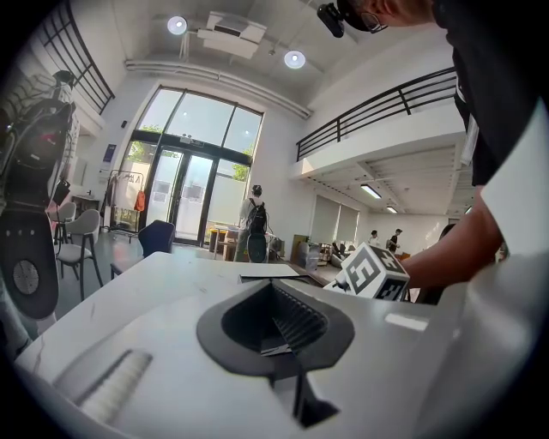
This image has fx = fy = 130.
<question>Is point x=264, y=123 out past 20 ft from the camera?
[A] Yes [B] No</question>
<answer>B</answer>
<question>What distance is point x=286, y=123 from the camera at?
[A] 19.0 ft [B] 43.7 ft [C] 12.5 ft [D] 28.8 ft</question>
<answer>C</answer>
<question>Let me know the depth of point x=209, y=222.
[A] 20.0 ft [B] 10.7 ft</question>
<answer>B</answer>
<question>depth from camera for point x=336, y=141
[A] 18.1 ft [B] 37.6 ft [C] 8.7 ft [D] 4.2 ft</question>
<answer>C</answer>
